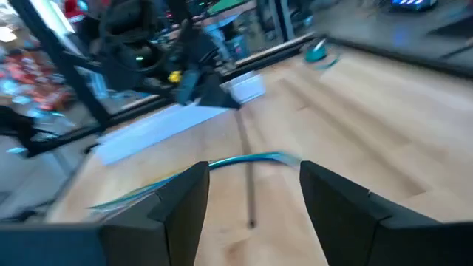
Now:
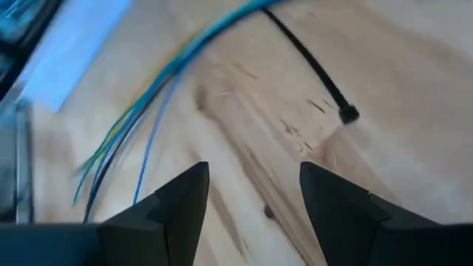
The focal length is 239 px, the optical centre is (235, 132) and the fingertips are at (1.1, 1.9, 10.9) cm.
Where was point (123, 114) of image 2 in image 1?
[145, 186]
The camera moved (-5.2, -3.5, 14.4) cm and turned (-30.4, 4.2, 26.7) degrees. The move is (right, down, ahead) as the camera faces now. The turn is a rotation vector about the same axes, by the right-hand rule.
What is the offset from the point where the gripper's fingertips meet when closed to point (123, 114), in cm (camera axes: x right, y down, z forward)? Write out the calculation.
Same point in image 1: (145, 186)
Lens distortion: small, but there's too little parallax to triangulate reliably
Depth ~ 27.3 cm
Right of the camera = (x - centre x) * depth / focal length = (123 - 235) * 27.3 / 239 = -12.8 cm
Down from the camera = (y - centre y) * depth / focal length = (114 - 132) * 27.3 / 239 = -2.1 cm
From the fingertips = (right, down, depth) - fingertips = (-12.8, -2.1, 27.3) - (1.1, 1.9, 10.9) = (-13.9, -4.0, 16.4) cm
Would the fingertips close on that exact spot? no
